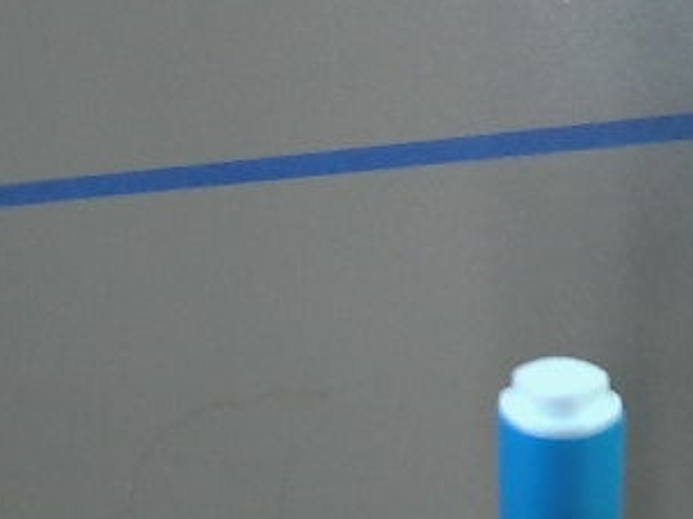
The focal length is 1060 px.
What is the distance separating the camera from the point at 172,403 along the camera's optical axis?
40.5 centimetres

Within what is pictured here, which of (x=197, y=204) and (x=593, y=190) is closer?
(x=593, y=190)

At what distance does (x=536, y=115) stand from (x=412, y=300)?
82 millimetres

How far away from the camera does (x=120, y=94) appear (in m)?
0.453

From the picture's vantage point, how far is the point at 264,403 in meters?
0.392

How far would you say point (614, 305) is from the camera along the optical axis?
355mm

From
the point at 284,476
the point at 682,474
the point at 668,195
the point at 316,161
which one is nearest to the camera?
the point at 682,474

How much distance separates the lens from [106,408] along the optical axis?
41.5 centimetres

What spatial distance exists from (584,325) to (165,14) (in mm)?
226

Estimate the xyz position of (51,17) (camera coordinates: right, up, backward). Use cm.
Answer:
(-12.8, 10.6, -47.8)

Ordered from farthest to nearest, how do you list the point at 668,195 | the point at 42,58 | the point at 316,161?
the point at 42,58 → the point at 316,161 → the point at 668,195

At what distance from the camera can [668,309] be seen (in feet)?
1.141

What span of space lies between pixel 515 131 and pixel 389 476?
133 millimetres

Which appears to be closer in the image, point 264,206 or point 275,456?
point 275,456

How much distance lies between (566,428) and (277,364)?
0.259m

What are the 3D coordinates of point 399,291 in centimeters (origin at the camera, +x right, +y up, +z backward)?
(1.9, -1.2, -38.5)

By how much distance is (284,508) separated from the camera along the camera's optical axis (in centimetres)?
37.8

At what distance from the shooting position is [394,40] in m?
0.414

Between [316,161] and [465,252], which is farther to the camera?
[316,161]

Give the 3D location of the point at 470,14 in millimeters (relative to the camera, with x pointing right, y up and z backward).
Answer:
(48, 95, -405)

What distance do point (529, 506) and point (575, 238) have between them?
229 millimetres

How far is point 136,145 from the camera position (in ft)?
1.455

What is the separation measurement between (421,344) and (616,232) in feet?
0.261
